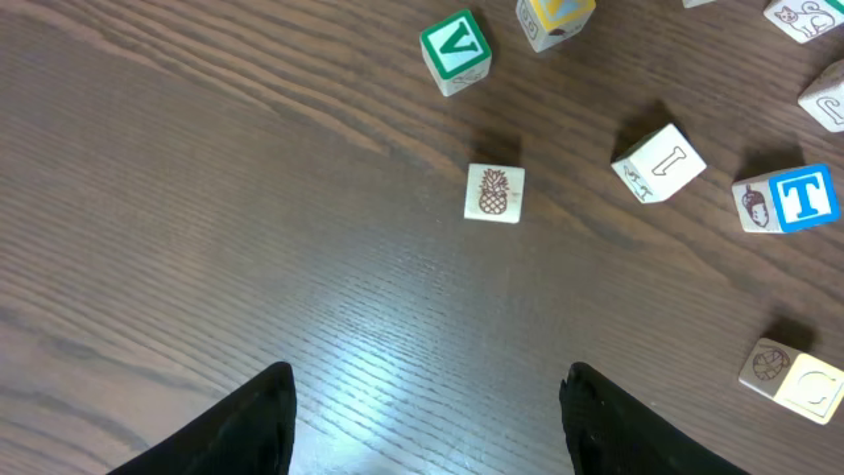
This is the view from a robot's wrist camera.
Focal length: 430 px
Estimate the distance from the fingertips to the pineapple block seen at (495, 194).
15.3 cm
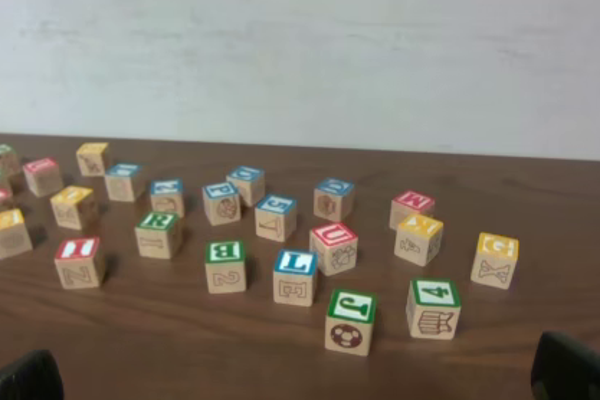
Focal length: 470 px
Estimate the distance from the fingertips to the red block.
28.8 cm
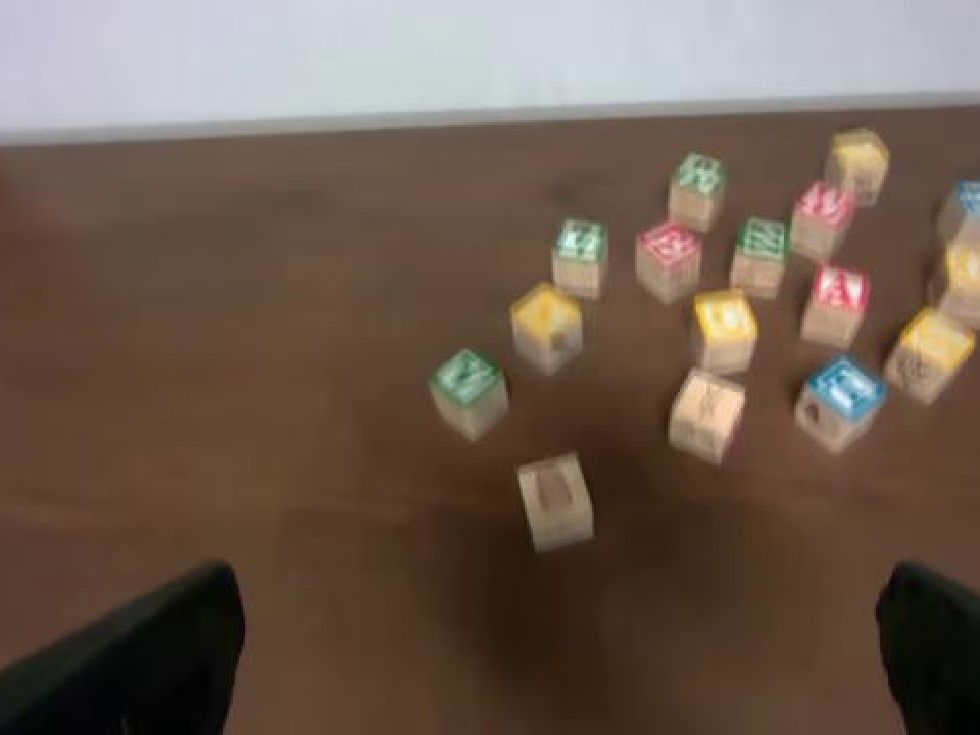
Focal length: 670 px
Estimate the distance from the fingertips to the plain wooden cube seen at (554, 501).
21.9 cm
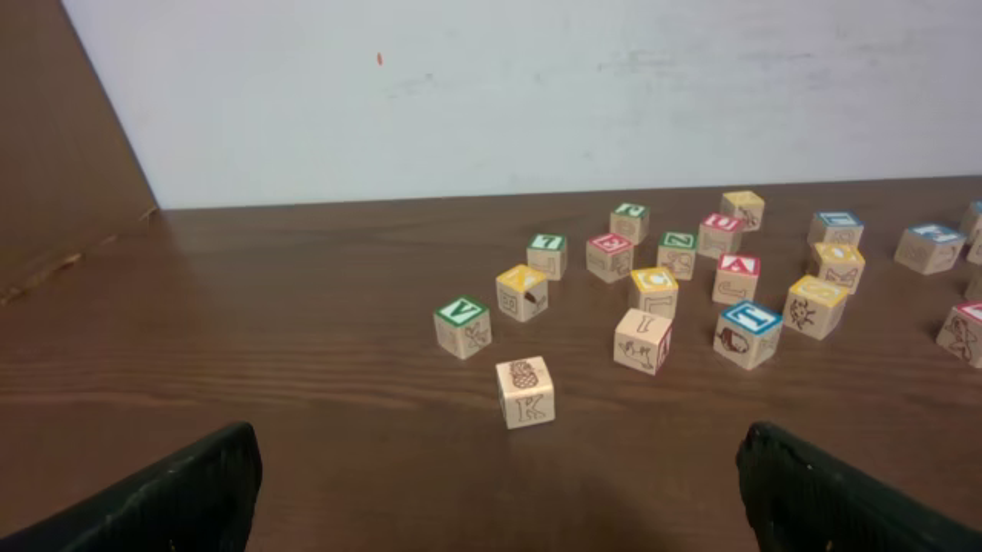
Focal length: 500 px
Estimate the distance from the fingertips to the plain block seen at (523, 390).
20.0 cm
